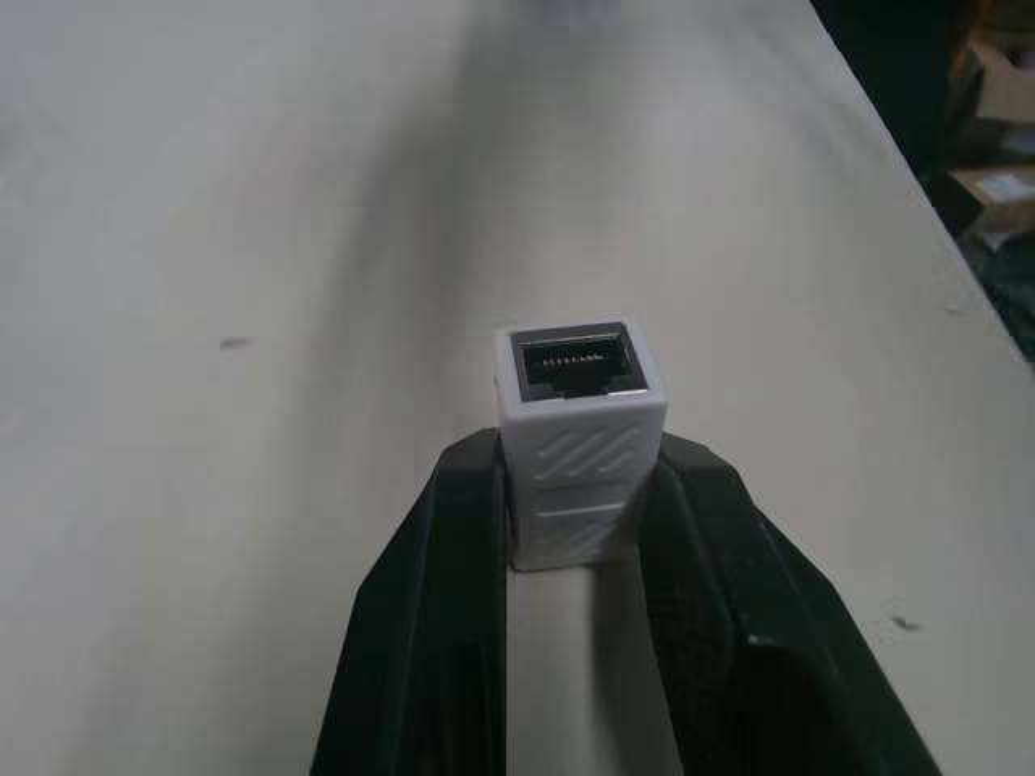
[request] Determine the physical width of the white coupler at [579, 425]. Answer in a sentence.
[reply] The white coupler at [579, 425] is approximately 2.0 centimetres in width.
